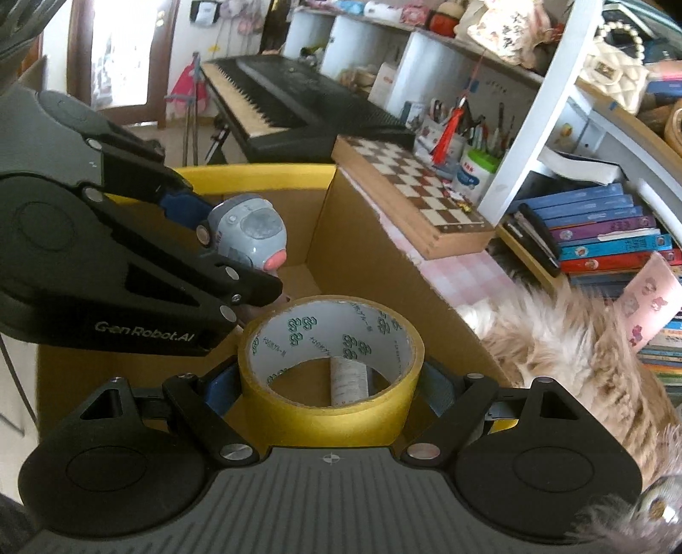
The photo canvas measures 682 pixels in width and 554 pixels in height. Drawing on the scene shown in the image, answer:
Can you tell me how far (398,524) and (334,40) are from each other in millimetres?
1157

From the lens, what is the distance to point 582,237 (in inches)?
15.41

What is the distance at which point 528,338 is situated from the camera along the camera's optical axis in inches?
11.24

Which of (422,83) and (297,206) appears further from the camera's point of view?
(422,83)

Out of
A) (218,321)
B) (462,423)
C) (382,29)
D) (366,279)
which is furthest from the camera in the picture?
(382,29)

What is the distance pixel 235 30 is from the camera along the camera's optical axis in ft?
5.617

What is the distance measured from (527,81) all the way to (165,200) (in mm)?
688

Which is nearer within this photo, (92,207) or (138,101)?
(92,207)

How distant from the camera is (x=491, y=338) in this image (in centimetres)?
31.1

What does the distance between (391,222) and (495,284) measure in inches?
7.08

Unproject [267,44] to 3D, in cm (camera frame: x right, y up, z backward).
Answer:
(-44.2, 171.5, -177.2)

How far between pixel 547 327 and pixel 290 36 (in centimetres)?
141.3

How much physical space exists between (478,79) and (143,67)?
236.6 cm

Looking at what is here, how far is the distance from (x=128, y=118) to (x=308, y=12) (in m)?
1.848

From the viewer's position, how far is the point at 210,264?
11.1cm

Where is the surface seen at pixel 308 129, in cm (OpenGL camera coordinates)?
(-4.0, 29.2, -55.3)

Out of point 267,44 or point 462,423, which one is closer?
point 462,423

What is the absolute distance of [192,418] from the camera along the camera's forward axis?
66 millimetres

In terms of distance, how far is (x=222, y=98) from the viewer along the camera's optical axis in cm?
67.2

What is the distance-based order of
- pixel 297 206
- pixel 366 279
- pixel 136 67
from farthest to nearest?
1. pixel 136 67
2. pixel 297 206
3. pixel 366 279

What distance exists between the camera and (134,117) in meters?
1.956

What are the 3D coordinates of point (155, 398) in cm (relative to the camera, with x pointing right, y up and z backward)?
(-5.1, -3.3, -7.8)

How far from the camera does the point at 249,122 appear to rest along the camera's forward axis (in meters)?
0.563
